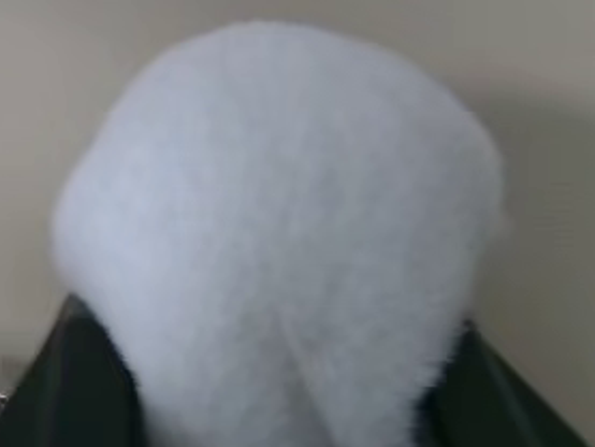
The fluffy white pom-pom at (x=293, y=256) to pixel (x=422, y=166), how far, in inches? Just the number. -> 0.5
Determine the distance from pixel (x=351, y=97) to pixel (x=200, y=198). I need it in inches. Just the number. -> 0.6
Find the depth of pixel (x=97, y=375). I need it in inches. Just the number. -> 2.6
